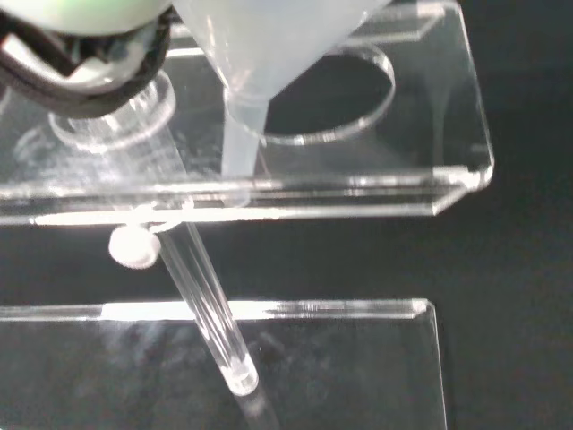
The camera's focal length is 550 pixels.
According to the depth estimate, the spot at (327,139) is 141mm from the camera.
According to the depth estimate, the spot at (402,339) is 293mm from the camera.
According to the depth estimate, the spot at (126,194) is 139mm from the camera.
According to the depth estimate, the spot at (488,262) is 319mm from the camera.
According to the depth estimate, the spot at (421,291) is 313mm from the camera.
